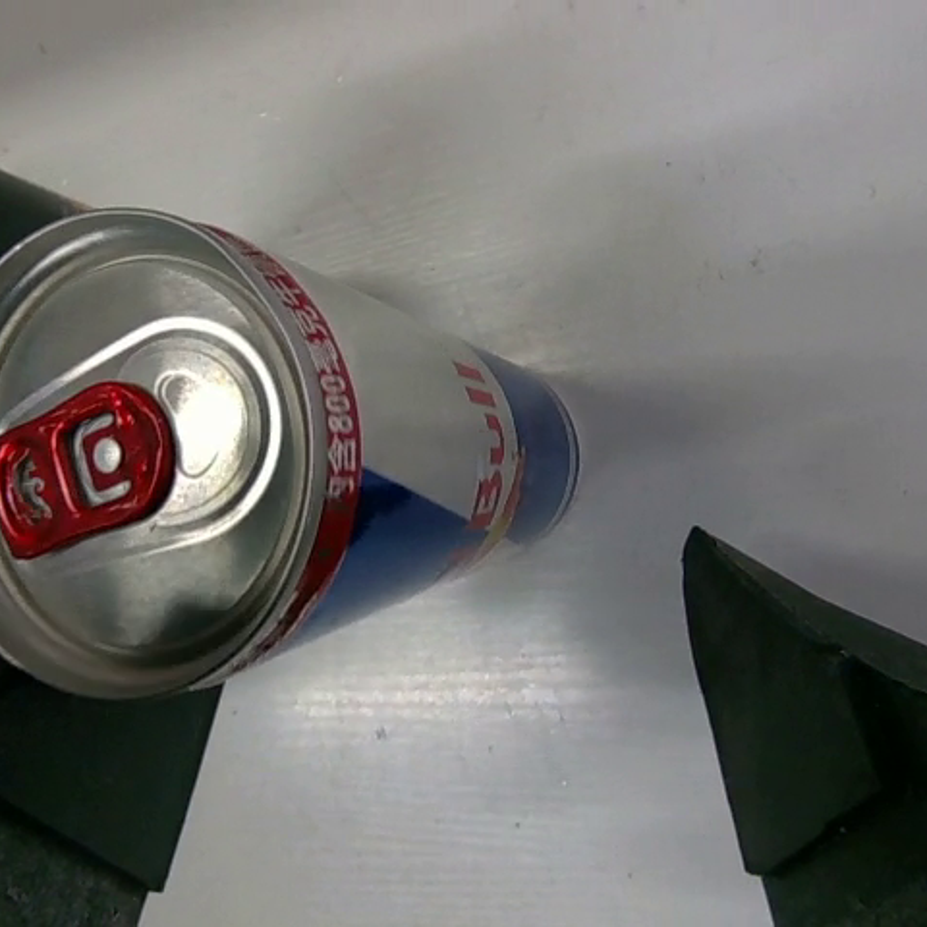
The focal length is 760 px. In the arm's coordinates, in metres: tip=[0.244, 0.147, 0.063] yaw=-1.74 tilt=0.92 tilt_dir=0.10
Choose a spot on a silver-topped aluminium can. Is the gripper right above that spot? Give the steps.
Silver-topped aluminium can: at (199, 454)
Going straight down, the gripper lands at: (527, 532)
Gap right in the image ~ 0.000 m
Gap up in the image ~ 0.019 m
Image right, in the arm's axes = (cos(yaw), sin(yaw)) = (cos(-1.74), sin(-1.74)) = (-0.168, -0.986)
Image up, in the arm's axes = (-sin(yaw), cos(yaw)) = (0.986, -0.168)
Move = gap right * image right + gap up * image up = 0.000 * (-0.168, -0.986) + 0.019 * (0.986, -0.168) = (0.019, -0.003) m
Goal = tip + move = (0.244, 0.147) + (0.019, -0.003) = (0.263, 0.144) m
Distance to move = sqrt(0.019**2 + (-0.003)**2) = 0.019 m
Lined up (within 0.02 m)? 0.019 < 0.02, so yes
